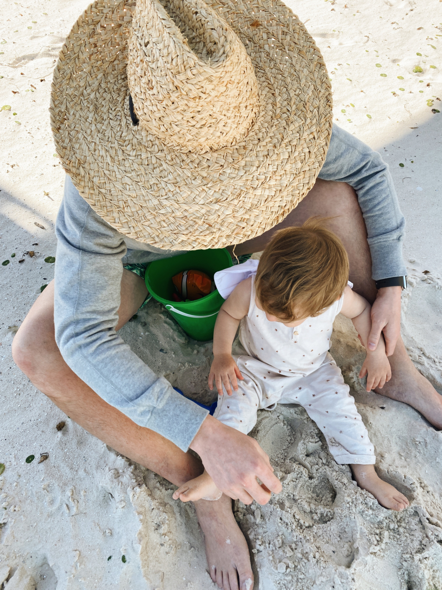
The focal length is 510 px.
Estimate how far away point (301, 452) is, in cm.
90.0
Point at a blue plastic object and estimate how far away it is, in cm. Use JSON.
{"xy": [201, 405], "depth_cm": 96.6}
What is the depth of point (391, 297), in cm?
90.3
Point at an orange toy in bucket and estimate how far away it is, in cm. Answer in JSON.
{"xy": [191, 285], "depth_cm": 101.1}
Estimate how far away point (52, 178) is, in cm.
132.5
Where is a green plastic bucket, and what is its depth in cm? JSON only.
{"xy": [189, 310], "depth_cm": 93.9}
